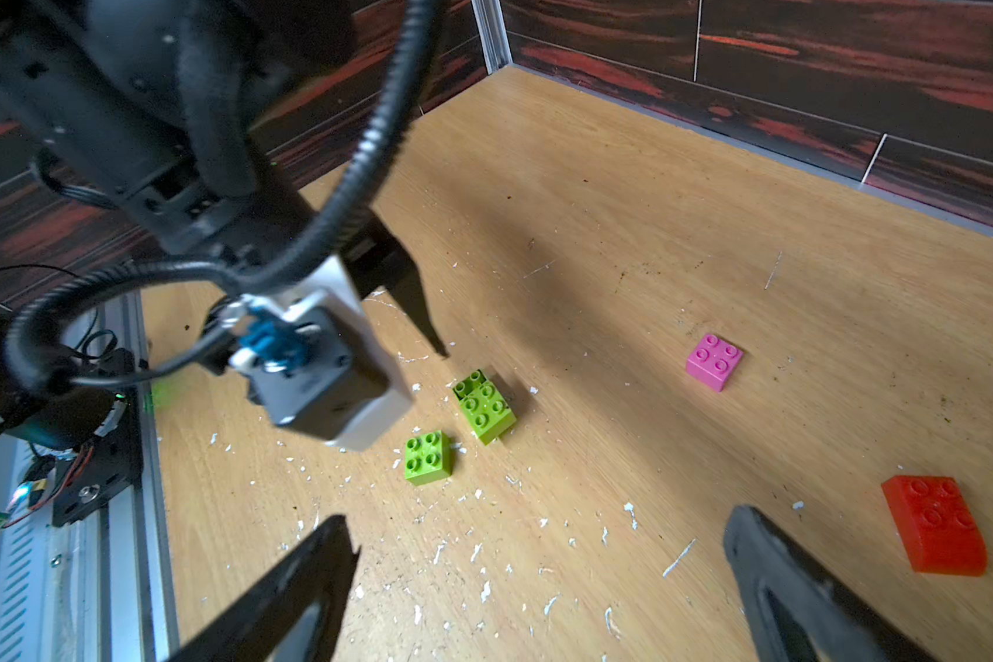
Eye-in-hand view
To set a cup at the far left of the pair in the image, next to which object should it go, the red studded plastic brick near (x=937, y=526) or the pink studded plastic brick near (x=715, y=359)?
the pink studded plastic brick
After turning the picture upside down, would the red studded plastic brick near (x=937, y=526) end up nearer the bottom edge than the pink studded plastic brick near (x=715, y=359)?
no
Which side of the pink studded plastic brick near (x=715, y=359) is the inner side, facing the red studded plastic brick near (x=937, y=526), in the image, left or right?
right
